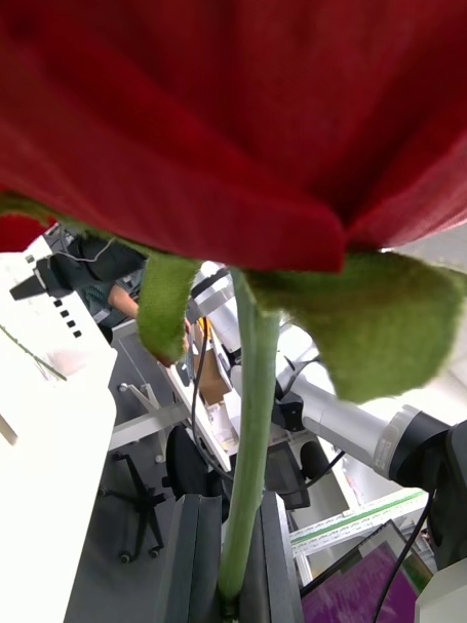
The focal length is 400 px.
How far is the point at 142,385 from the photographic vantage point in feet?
11.551

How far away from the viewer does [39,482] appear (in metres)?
0.644

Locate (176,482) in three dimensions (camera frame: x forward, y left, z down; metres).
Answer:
(2.091, 0.299, 0.894)

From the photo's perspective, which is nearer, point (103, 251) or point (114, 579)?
point (103, 251)

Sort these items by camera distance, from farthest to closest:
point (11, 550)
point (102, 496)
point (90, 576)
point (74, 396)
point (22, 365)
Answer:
point (102, 496) > point (90, 576) > point (74, 396) > point (22, 365) > point (11, 550)

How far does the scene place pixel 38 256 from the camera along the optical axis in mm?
775

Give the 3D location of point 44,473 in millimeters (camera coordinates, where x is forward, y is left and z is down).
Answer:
(665, 315, 271)

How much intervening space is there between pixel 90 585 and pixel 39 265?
1858mm

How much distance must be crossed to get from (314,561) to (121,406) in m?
1.672

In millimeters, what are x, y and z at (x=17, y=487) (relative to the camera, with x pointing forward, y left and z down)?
(597, 323, 264)

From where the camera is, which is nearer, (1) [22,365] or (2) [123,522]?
(1) [22,365]

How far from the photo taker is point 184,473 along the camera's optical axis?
2.167 meters

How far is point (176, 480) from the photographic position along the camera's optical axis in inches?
82.51

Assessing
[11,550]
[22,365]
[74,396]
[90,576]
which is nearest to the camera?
[11,550]

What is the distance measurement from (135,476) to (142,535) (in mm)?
332

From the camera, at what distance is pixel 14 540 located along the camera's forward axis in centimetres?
55.1

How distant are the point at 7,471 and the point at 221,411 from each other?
47.80 inches

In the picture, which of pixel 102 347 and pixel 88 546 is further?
pixel 88 546

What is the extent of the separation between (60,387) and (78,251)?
365 mm

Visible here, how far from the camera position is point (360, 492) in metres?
3.097

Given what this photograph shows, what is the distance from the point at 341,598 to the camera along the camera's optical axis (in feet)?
4.612

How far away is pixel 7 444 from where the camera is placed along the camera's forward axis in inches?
24.05

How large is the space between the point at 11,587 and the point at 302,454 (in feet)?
7.282
